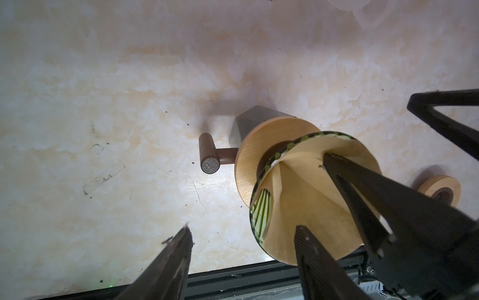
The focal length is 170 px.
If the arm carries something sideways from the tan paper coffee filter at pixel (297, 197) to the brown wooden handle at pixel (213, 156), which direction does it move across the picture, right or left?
Left.
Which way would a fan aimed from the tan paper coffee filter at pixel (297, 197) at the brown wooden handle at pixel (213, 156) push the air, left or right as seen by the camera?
Left.
